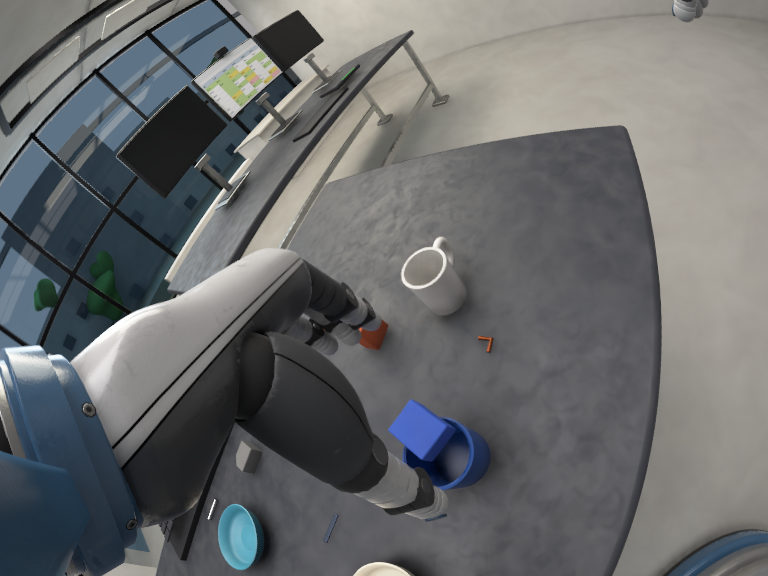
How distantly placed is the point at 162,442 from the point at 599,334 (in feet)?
1.301

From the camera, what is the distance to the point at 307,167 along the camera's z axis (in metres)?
3.473

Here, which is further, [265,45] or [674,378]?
[265,45]

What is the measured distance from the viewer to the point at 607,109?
140.1 cm

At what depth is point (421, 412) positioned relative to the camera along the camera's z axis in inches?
11.12

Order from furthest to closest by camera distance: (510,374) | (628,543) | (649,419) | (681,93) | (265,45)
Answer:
(265,45)
(681,93)
(628,543)
(510,374)
(649,419)

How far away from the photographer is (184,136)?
1.368 meters

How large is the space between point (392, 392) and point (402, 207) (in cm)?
38.8

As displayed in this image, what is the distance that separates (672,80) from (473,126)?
160.3 cm

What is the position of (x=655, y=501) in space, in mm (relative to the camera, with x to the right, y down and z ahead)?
(802, 631, 531)

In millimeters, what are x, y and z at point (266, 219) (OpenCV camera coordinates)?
(-1299, -757, 3282)

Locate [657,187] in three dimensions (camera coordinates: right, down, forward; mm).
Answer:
(1249, -459, 1013)

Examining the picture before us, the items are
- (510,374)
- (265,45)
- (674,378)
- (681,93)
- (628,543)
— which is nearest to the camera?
(510,374)

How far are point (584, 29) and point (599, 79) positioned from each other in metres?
1.430

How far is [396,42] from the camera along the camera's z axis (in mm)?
1942

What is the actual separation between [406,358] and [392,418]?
8.9 centimetres

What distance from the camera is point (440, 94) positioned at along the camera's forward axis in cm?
250.3

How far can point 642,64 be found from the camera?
1.393m

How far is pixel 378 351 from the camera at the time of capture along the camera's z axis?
1.588 feet

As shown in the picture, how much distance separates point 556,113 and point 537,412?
2074mm

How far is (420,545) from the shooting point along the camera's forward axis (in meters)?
0.285

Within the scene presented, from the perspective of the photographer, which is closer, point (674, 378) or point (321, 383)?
point (321, 383)

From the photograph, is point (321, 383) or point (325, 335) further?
point (325, 335)
